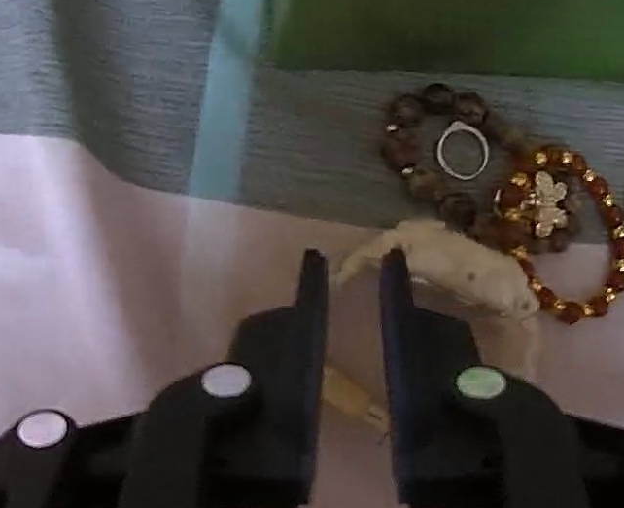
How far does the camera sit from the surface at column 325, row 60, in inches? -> 7.2
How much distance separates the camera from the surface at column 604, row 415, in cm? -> 18.8
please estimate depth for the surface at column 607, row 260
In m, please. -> 0.197
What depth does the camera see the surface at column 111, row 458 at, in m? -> 0.077
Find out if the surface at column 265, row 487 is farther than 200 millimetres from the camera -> Nope
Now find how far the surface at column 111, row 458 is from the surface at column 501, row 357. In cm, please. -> 13.0
